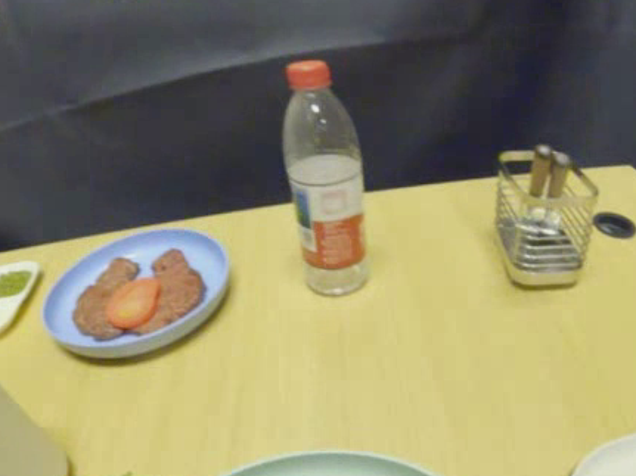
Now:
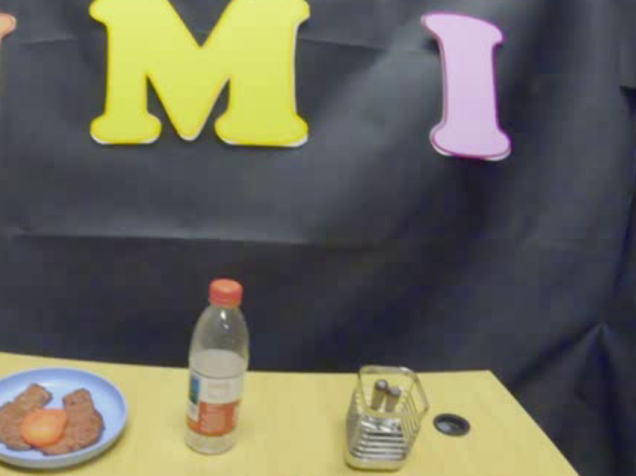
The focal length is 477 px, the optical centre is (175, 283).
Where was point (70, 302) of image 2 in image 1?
[145, 170]
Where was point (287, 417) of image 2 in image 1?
[423, 237]
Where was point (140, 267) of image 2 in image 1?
[211, 112]
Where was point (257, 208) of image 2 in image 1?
[319, 22]
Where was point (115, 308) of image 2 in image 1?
[197, 164]
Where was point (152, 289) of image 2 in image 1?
[228, 126]
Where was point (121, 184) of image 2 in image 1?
[159, 28]
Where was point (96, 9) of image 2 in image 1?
out of view
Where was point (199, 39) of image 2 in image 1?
out of view
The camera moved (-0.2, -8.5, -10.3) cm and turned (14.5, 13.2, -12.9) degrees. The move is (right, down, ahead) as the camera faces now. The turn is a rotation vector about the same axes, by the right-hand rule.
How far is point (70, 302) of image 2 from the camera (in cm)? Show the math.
In image 1: (145, 170)
Lens distortion: too large to triangulate
Depth ≈ 84.9 cm
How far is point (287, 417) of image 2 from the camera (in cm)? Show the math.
In image 1: (423, 237)
Lens distortion: too large to triangulate
Depth ≈ 61.6 cm
